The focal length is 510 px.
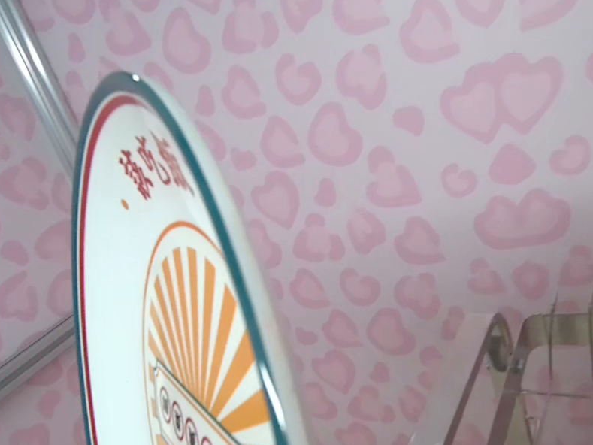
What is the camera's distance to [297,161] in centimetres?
66.4

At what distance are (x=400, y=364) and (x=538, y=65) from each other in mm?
400

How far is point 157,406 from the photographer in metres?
0.19

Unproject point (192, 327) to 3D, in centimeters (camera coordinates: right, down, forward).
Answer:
(-3.2, 3.2, 15.9)

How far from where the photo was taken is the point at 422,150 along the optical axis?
58.8 cm

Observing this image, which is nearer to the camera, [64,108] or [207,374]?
[207,374]

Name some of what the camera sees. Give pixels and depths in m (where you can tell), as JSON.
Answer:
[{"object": "dish rack", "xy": [467, 401]}, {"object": "sunburst plate", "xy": [185, 370], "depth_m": 0.167}]

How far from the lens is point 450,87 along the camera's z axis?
55.0 centimetres

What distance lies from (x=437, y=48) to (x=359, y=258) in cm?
26.1

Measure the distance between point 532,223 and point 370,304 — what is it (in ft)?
0.78

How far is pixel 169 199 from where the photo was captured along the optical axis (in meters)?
0.16

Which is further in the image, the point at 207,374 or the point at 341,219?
the point at 341,219

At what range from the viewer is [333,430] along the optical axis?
809mm

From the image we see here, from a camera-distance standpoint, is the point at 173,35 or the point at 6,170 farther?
the point at 6,170

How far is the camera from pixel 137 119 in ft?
0.48

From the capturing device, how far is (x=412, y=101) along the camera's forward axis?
57.3 centimetres

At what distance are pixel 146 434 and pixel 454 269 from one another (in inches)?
19.34

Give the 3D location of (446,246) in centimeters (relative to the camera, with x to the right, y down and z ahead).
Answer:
(18.7, 3.1, 61.3)
